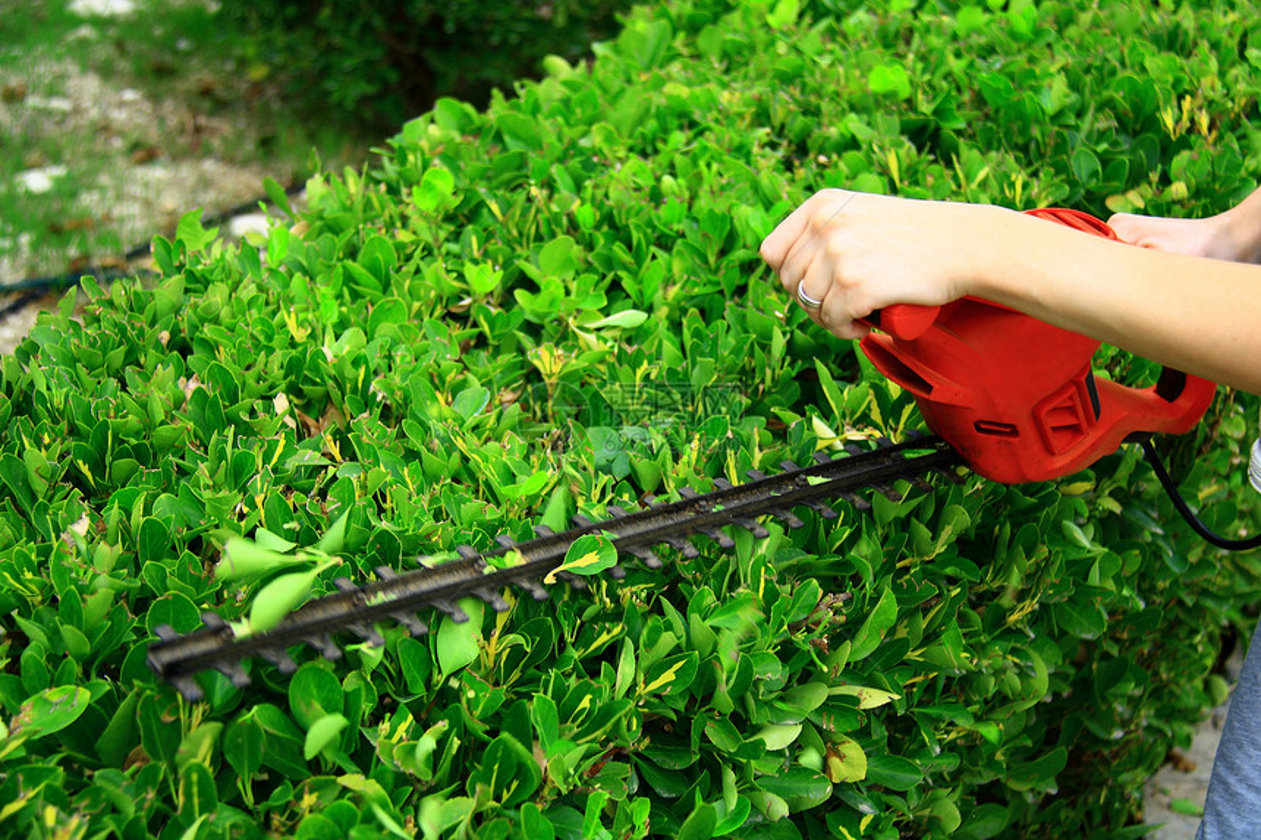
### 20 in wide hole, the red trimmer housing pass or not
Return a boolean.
True

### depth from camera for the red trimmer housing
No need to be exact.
43 in

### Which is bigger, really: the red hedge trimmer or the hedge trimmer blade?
The red hedge trimmer

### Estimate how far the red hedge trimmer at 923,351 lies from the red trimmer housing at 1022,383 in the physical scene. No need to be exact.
3 in

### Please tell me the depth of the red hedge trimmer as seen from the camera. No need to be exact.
42 in

